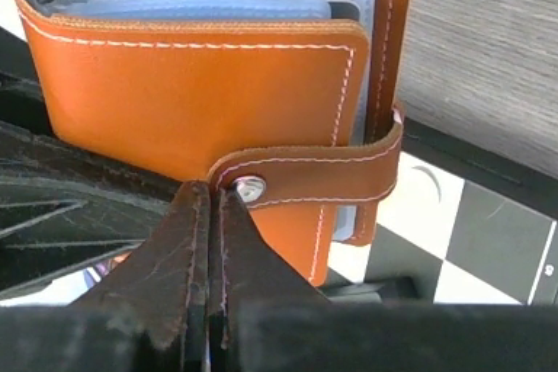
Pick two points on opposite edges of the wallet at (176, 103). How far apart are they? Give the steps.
Physical span ~ 7.9 cm
Edge pixels: (44, 96), (399, 117)
Span in pixels = sqrt((399 - 44)**2 + (117 - 96)**2) = 356 px
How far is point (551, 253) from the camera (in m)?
0.215
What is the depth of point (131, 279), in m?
0.088
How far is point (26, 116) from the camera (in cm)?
16.0
